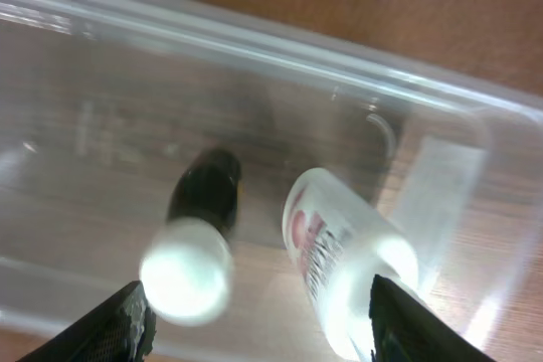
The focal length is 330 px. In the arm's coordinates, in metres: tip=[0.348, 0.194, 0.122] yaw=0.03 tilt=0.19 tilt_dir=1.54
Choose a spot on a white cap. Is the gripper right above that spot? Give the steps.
White cap: at (186, 262)
Going straight down, the gripper lands at: (244, 186)
Gap right in the picture: about -0.019 m
Gap up in the picture: about 0.005 m (measured parallel to the ground, though from here the point appears below the landing spot)
Picture right, in the arm's axes = (cos(yaw), sin(yaw)) = (cos(0.03), sin(0.03)) = (1.000, 0.030)
Picture up, in the arm's axes = (-sin(yaw), cos(yaw)) = (-0.030, 1.000)
Move = gap right * picture right + gap up * picture up = -0.019 * (1.000, 0.030) + 0.005 * (-0.030, 1.000) = (-0.019, 0.004) m
Goal = tip + move = (0.348, 0.194) + (-0.019, 0.004) = (0.329, 0.198) m
Distance to move = sqrt((-0.019)^2 + 0.004^2) = 0.019 m
Lined up (within 0.02 m)? 0.019 < 0.02, so yes
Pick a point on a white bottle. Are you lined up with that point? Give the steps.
White bottle: at (345, 245)
Going straight down, the gripper lands at: (244, 186)
Gap right in the picture: about 0.040 m
Gap up in the picture: about 0.001 m
Picture right, in the arm's axes = (cos(yaw), sin(yaw)) = (cos(0.03), sin(0.03)) = (1.000, 0.030)
Picture up, in the arm's axes = (-sin(yaw), cos(yaw)) = (-0.030, 1.000)
Move = gap right * picture right + gap up * picture up = 0.040 * (1.000, 0.030) + 0.001 * (-0.030, 1.000) = (0.040, 0.002) m
Goal = tip + move = (0.348, 0.194) + (0.040, 0.002) = (0.388, 0.196) m
Distance to move = sqrt(0.040^2 + 0.002^2) = 0.040 m
Lined up (within 0.02 m)? 0.040 >= 0.02, so no
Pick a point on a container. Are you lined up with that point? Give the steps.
Container: at (85, 91)
Going straight down, the gripper lands at: (244, 186)
Gap right in the picture: about -0.099 m
Gap up in the picture: about 0.063 m
Picture right, in the arm's axes = (cos(yaw), sin(yaw)) = (cos(0.03), sin(0.03)) = (1.000, 0.030)
Picture up, in the arm's axes = (-sin(yaw), cos(yaw)) = (-0.030, 1.000)
Move = gap right * picture right + gap up * picture up = -0.099 * (1.000, 0.030) + 0.063 * (-0.030, 1.000) = (-0.101, 0.060) m
Goal = tip + move = (0.348, 0.194) + (-0.101, 0.060) = (0.247, 0.254) m
Distance to move = sqrt((-0.101)^2 + 0.060^2) = 0.117 m
Lined up (within 0.02 m)? 0.117 >= 0.02, so no
